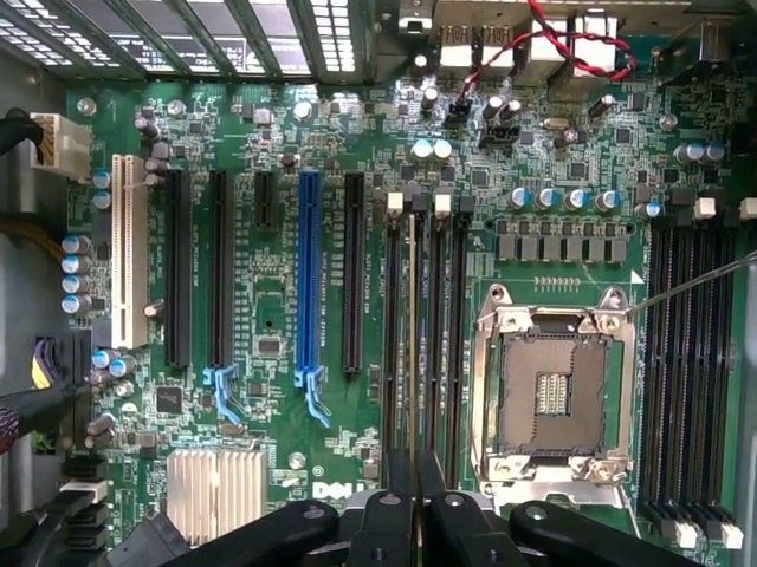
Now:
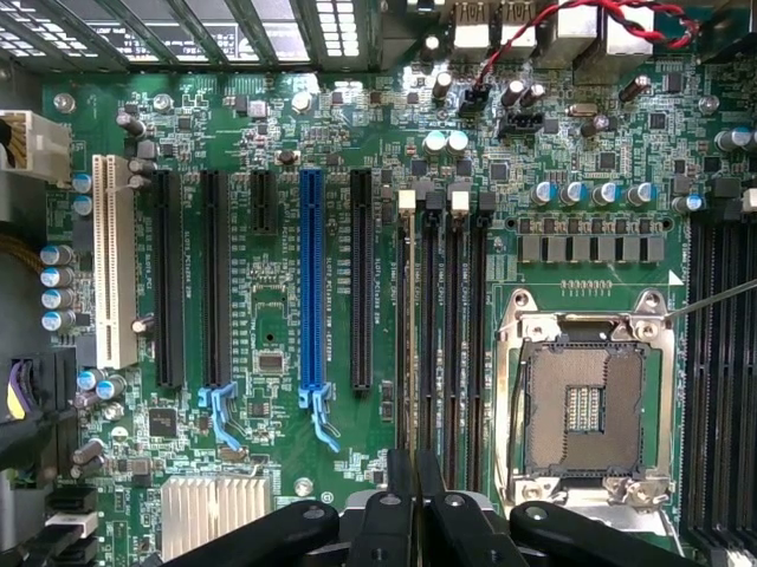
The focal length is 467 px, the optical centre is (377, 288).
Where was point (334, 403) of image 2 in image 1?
[326, 384]
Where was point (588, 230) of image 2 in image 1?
[559, 232]
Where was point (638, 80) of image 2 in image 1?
[604, 99]
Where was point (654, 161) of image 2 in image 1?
[619, 171]
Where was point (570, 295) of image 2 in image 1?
[542, 291]
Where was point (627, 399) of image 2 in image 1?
[591, 386]
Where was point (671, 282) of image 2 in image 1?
[633, 281]
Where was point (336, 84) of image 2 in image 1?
[334, 95]
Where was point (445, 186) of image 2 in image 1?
[430, 189]
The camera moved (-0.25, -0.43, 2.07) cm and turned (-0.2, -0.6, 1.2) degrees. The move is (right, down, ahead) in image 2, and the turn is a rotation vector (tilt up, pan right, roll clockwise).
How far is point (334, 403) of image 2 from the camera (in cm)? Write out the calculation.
Same point in image 1: (326, 384)
Lens distortion: small
Corrected for the turn = (326, 384) rotated by (0.2, 0.6, -1.2) degrees = (333, 383)
Shift in y = 383 - 403 = -20 px
Pixels from centre = 383 - 288 = 95 px
Depth = (focal length · move down - pixels from centre · move ahead) / shift = (467 · (-0.43) - 95 · 2.07) / (-20) = (-200.81 - 196.65) / (-20) = -397.46 / (-20) = 19.9 cm
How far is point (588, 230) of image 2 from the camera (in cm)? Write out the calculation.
Same point in image 1: (559, 232)
Lens distortion: small
Corrected for the turn = (559, 232) rotated by (0.2, 0.6, -1.2) degrees = (563, 226)
Shift in x = 563 - 588 = -25 px
Pixels from centre = 563 - 377 = 186 px
Depth = (focal length · move right - pixels from centre · move ahead) / shift = (467 · (-0.25) - 186 · 2.07) / (-25) = (-116.75 - 385.02) / (-25) = -501.77 / (-25) = 20.1 cm
